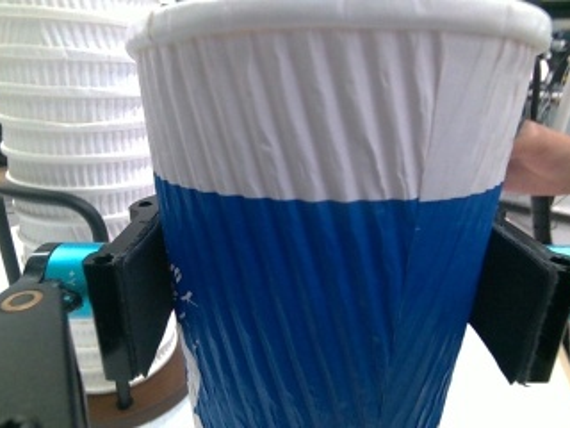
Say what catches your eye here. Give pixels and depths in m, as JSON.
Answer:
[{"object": "cup", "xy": [326, 222], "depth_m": 0.055}]

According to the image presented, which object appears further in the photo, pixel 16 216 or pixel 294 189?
pixel 16 216

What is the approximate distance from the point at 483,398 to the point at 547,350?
21.0cm

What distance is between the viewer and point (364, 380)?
64 mm

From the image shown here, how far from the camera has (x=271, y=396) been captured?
2.72 inches

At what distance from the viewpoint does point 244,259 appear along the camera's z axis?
0.197ft

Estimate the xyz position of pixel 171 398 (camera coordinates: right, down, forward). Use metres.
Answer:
(-0.064, 0.104, 0.217)

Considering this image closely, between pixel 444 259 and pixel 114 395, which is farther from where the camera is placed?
pixel 114 395

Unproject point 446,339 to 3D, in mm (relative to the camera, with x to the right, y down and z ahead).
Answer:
(30, 23, 72)

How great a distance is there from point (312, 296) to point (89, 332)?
189 mm

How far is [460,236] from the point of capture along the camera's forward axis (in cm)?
6.2

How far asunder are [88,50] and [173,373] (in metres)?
0.178

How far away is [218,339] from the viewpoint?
7.0 cm

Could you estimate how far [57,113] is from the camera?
158mm

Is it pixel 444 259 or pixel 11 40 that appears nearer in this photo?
pixel 444 259

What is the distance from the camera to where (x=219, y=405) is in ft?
0.261

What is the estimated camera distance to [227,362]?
71 mm

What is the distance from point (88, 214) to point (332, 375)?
13.8 cm
